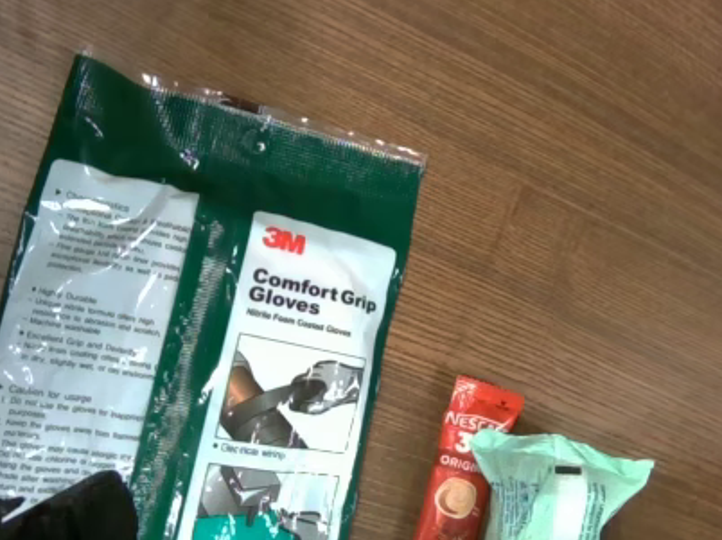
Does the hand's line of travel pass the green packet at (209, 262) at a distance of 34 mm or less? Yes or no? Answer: No.
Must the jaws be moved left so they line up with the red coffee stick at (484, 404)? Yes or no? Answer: No.
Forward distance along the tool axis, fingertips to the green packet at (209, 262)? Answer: 125 mm from the fingertips.
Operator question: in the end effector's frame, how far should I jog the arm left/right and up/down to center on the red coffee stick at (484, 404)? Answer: Move the gripper 19 mm right and 80 mm down.
